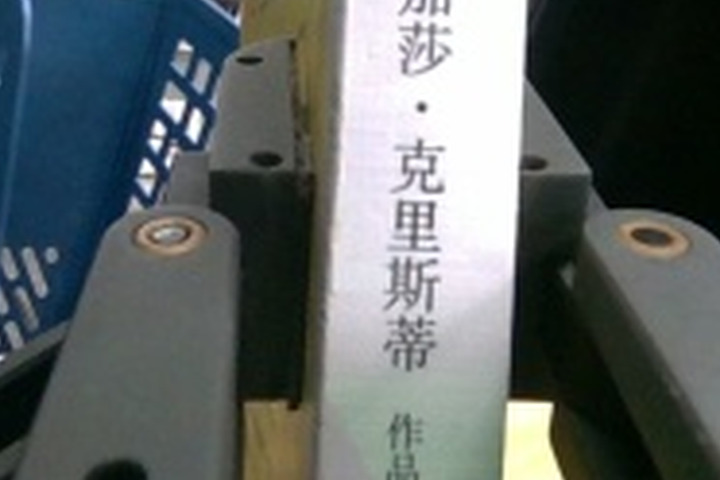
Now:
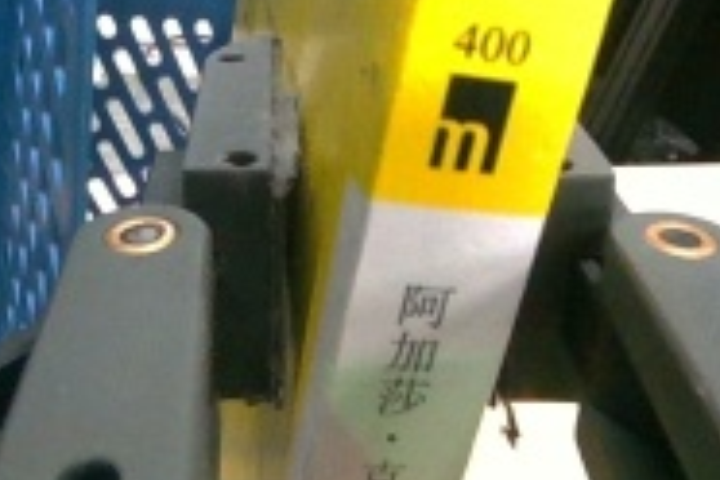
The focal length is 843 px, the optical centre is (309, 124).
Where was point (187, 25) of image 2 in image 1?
[41, 250]
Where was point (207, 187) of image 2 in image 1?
on the gripper
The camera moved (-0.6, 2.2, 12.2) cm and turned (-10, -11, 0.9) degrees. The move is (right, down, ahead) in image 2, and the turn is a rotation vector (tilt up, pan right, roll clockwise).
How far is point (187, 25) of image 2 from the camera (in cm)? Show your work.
In image 1: (41, 250)
Lens distortion: small
With the camera's turn undone = (41, 250) rotated by (10, 11, -0.9) degrees = (214, 102)
Disparity in y = 102 − 25 = 77 px
Pixels from centre = 102 − 124 = -22 px
Depth = (focal length × move down − pixels from centre × move ahead) / disparity = (843 × 2.2 − (-22) × 12.2) / 77 = (1854.6 − (-268.4)) / 77 = 2123 / 77 = 27.6 cm
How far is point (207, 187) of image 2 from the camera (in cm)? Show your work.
In image 1: it moves with the camera, so can't triangulate
Estimated depth ≈ 8.3 cm
